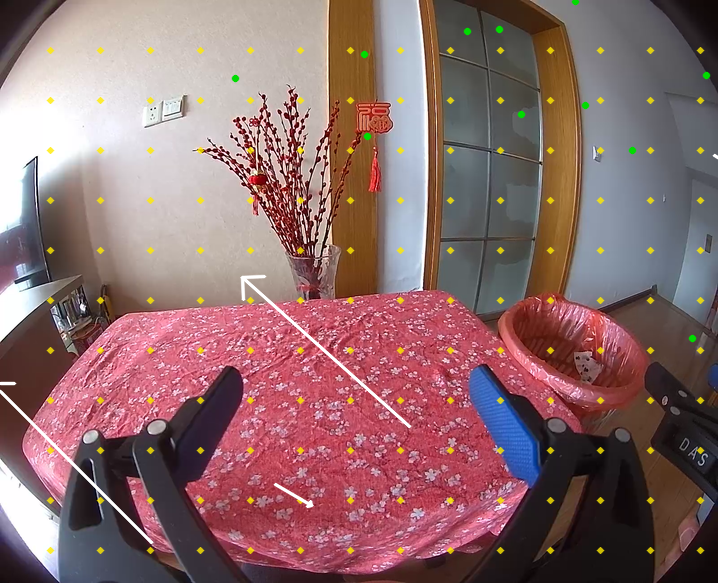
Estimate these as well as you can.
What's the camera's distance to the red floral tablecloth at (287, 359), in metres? 0.337 meters
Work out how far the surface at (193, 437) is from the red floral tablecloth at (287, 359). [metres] 0.279 meters
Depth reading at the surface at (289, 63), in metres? 0.672 meters
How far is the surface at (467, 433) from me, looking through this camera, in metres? 0.221 meters
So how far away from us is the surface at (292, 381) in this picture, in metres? 0.298 meters
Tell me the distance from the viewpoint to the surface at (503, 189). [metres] 1.351 meters
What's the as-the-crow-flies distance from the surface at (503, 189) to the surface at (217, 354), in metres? 1.603 meters
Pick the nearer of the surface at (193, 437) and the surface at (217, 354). the surface at (193, 437)
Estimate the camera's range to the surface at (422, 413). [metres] 0.250 meters
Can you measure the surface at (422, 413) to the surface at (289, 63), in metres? 1.037 meters
